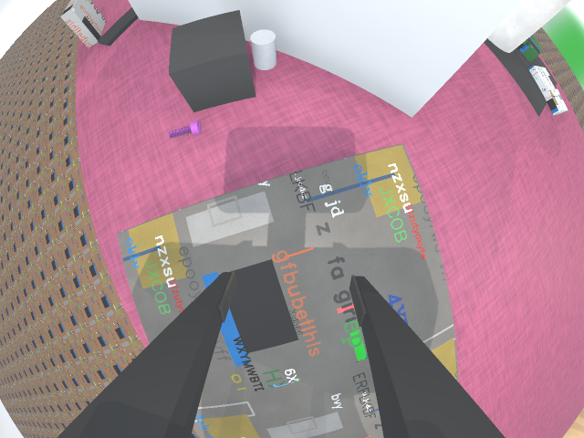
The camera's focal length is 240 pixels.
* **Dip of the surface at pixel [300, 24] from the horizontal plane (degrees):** 90
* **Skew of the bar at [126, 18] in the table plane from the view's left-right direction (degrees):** 60
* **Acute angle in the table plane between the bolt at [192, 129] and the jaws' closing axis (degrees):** 12
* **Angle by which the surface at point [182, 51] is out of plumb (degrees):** 90
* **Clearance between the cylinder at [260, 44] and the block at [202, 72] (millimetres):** 4
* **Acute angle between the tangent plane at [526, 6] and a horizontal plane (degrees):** 88
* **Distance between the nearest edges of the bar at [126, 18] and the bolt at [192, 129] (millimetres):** 203
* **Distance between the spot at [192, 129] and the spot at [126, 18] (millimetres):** 250
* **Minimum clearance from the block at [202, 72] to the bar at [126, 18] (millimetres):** 160
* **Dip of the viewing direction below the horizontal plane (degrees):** 84
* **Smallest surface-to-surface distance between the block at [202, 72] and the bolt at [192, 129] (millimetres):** 14
